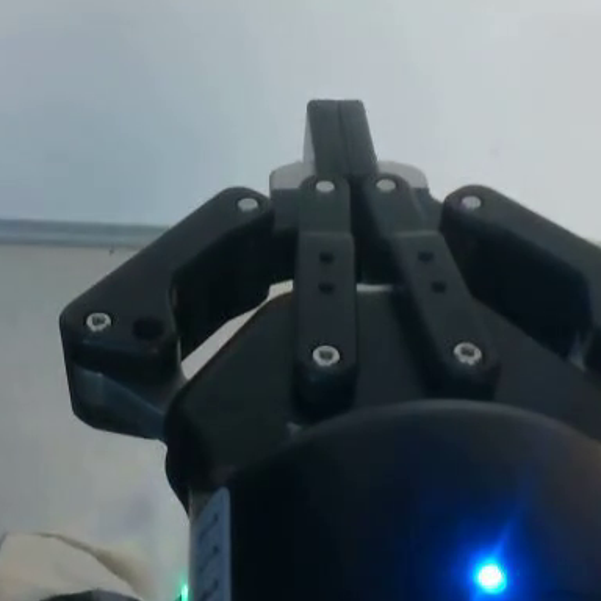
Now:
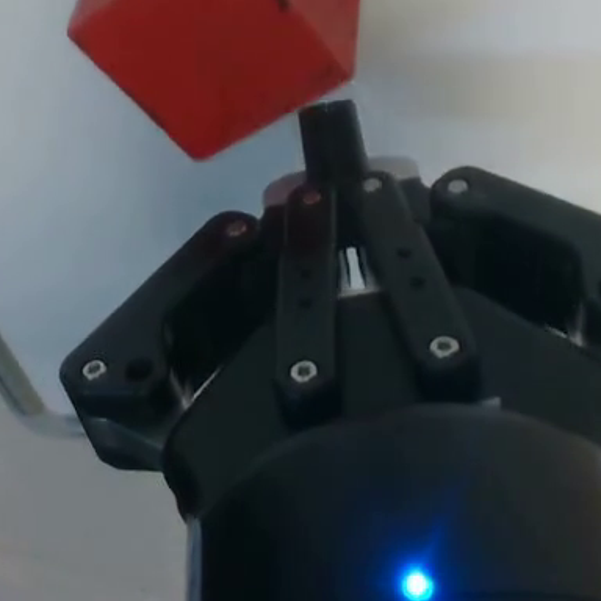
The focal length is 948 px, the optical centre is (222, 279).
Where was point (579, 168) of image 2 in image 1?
[421, 7]
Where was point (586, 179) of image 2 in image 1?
[424, 17]
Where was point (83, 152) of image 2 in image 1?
out of view
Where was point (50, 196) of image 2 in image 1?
out of view
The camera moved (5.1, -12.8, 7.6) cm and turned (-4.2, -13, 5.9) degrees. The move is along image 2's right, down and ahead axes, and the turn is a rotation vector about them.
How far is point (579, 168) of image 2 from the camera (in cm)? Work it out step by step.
In image 1: (421, 7)
Lens distortion: small
Corrected for the turn = (421, 7) rotated by (4.2, 13, -5.9) degrees = (632, -127)
Disparity in y = -127 - 168 = -295 px
Pixels from centre = -127 - 279 = -406 px
Depth = (focal length · move down - pixels from centre · move ahead) / disparity = (948 · (-12.8) - (-406) · 7.6) / (-295) = (-12134.4 - (-3085.6)) / (-295) = -9048.8 / (-295) = 30.7 cm
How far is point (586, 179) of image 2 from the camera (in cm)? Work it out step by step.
In image 1: (424, 17)
Lens distortion: small
Corrected for the turn = (424, 17) rotated by (4.2, 13, -5.9) degrees = (637, -117)
Disparity in y = -117 - 179 = -296 px
Pixels from centre = -117 - 279 = -396 px
Depth = (focal length · move down - pixels from centre · move ahead) / disparity = (948 · (-12.8) - (-396) · 7.6) / (-296) = (-12134.4 - (-3009.6)) / (-296) = -9124.8 / (-296) = 30.8 cm
